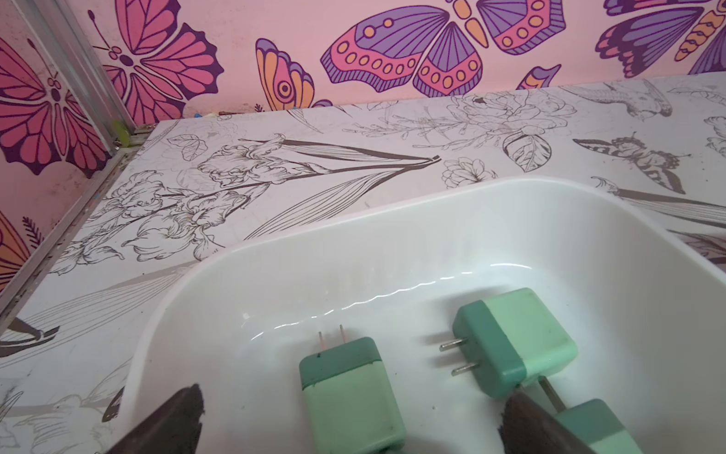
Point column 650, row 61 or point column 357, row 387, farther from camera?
point column 650, row 61
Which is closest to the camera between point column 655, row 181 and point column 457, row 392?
point column 457, row 392
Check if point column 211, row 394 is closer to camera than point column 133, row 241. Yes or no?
yes
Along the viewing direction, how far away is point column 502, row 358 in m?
0.154 m
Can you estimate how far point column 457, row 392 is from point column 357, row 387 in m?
0.058 m
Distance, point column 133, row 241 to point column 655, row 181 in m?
0.460 m
